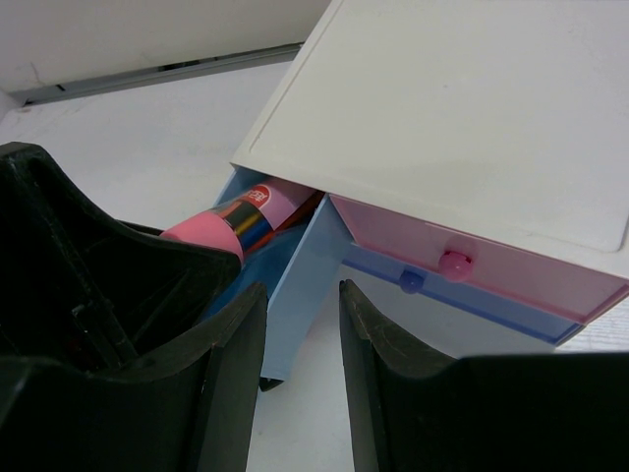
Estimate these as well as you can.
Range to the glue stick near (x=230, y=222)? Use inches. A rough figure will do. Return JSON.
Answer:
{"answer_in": 9}
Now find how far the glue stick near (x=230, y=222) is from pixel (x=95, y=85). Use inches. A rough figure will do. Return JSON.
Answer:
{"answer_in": 25}
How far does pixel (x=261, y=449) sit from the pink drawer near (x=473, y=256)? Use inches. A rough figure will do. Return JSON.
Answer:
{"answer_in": 10}
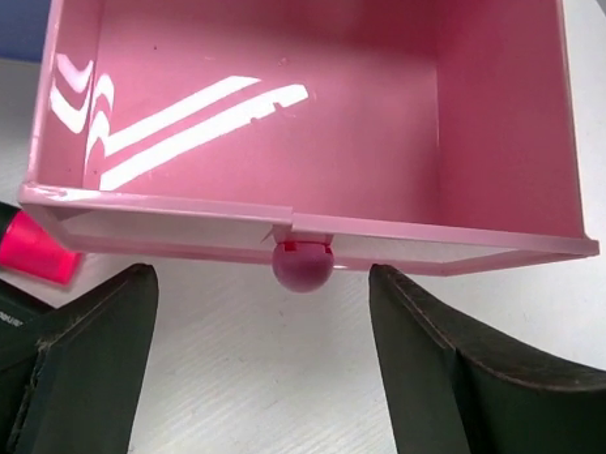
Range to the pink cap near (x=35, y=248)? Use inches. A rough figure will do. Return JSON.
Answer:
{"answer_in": 9}
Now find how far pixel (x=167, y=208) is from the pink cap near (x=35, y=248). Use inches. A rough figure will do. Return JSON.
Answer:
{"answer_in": 6}
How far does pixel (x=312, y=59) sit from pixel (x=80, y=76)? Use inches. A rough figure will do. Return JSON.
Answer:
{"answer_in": 4}
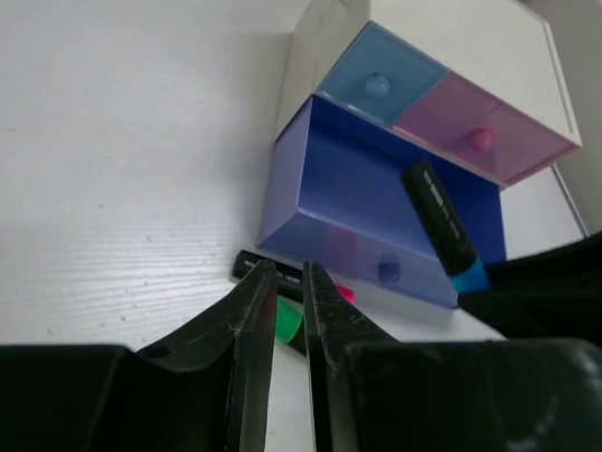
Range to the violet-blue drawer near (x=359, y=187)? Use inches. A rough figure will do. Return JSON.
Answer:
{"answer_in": 18}
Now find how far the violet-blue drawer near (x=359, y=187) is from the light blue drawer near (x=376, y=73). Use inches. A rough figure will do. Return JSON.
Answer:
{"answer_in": 6}
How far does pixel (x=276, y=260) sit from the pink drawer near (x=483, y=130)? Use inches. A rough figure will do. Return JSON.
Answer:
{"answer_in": 8}
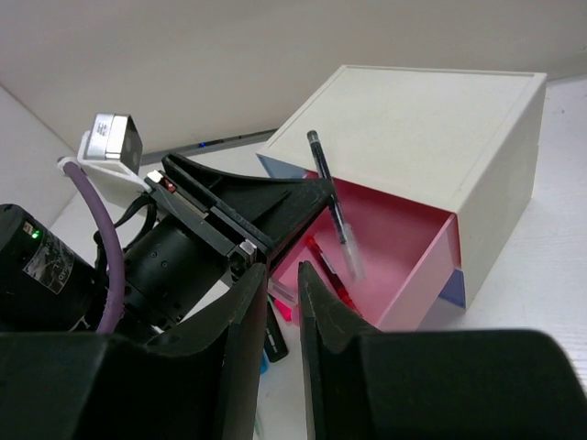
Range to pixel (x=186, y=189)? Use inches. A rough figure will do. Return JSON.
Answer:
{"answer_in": 10}
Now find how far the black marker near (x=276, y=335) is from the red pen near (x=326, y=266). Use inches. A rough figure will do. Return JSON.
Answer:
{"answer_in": 5}
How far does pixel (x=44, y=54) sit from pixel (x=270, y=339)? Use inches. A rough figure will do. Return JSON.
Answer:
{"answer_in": 28}
